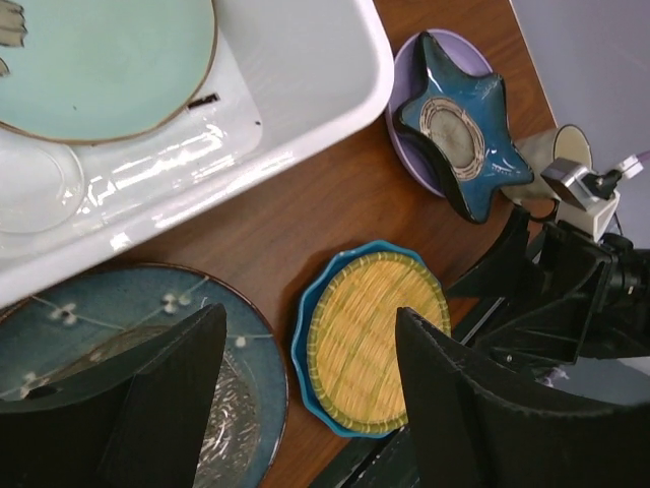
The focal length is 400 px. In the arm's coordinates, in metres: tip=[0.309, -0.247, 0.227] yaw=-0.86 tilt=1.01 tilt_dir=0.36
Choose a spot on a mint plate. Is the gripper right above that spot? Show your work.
Mint plate: at (103, 71)
Where the gripper would land: (212, 294)
Error right in the image ≈ -0.076 m
Error up in the image ≈ 0.162 m
Image right, in the arm's axes = (cos(yaw), sin(yaw)) = (cos(-0.86), sin(-0.86)) = (0.652, -0.758)
Image up, in the arm's axes = (-sin(yaw), cos(yaw)) = (0.758, 0.652)
Move = error right · image right + error up · image up = -0.076 · (0.652, -0.758) + 0.162 · (0.758, 0.652) = (0.073, 0.163) m
Target = tip + move = (0.309, -0.247) + (0.073, 0.163) = (0.382, -0.084) m
Distance to move = √(0.073² + 0.163²) = 0.179 m
Lined up (within 0.02 m)? 0.179 ≥ 0.02, so no
